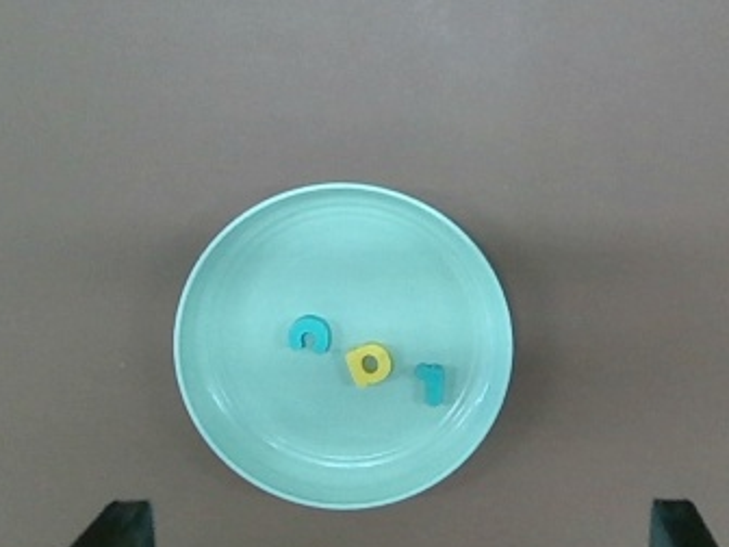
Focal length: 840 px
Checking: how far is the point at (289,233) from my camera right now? Around 0.509m
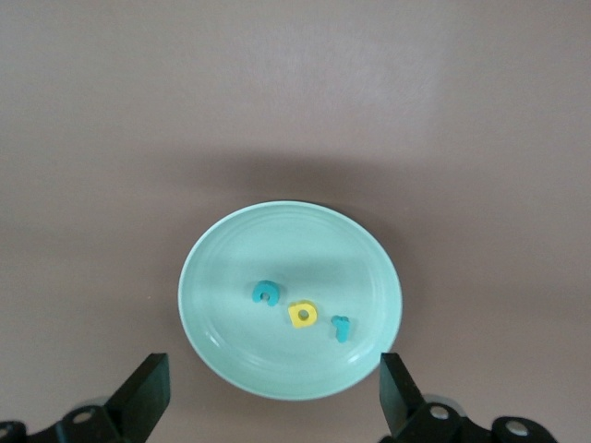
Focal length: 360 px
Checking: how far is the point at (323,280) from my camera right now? Around 0.330m
